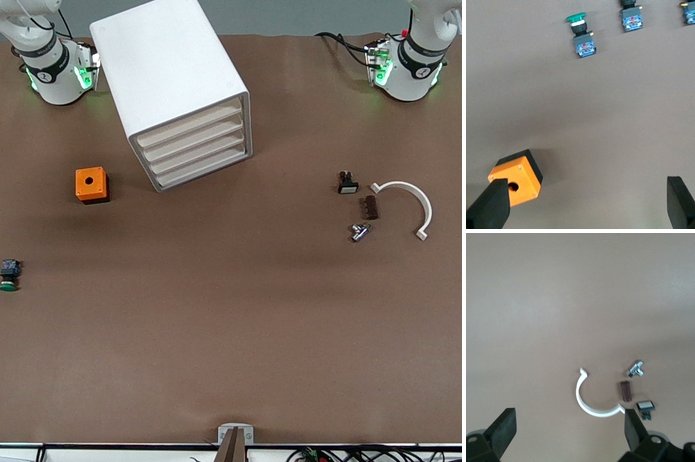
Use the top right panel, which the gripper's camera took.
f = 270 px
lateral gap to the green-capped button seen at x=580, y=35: 3.3 cm to the left
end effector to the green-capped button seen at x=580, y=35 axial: 34.1 cm
